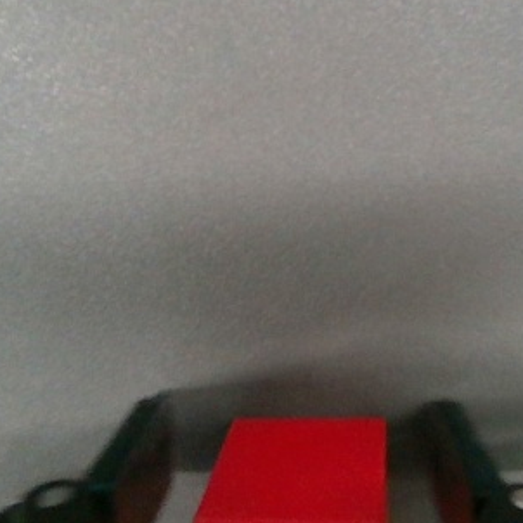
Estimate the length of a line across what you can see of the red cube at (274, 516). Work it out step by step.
Real size ~ 3.4 cm
Opposite edges: (194, 516), (387, 516)
Apparent size = 387 - 194 = 193 px
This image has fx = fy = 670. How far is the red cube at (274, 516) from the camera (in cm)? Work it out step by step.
Depth = focal length * real size / apparent size = 670 * 3.4 / 193 = 11.8 cm
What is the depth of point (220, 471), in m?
0.130
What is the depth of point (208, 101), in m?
0.135
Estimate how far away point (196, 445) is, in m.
0.152
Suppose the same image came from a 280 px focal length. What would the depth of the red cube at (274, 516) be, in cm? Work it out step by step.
Depth = focal length * real size / apparent size = 280 * 3.4 / 193 = 4.9 cm
